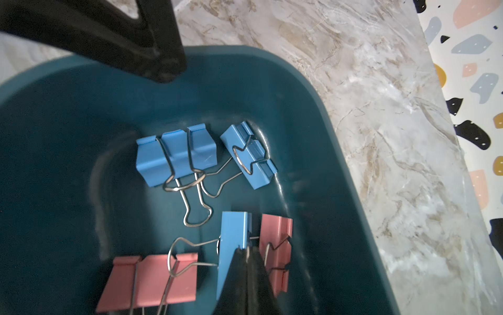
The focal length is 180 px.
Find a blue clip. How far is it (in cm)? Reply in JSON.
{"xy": [245, 148], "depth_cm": 13.8}
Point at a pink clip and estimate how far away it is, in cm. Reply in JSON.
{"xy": [276, 226], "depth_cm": 12.7}
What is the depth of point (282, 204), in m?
0.157
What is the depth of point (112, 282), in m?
0.101
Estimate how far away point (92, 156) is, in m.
0.113
